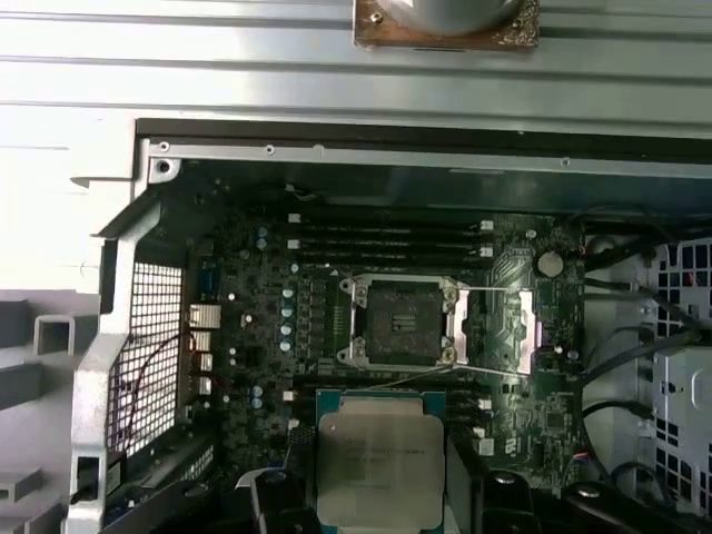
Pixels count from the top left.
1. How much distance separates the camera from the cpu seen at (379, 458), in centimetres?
Approximately 14.9 centimetres
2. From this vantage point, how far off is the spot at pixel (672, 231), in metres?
Approximately 0.339 metres
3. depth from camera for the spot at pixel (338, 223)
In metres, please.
Approximately 0.352 metres
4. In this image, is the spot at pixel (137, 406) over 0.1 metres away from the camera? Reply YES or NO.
YES
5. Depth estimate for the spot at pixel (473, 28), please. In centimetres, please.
Approximately 36.6 centimetres
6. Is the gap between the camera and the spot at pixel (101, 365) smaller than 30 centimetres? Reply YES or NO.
YES
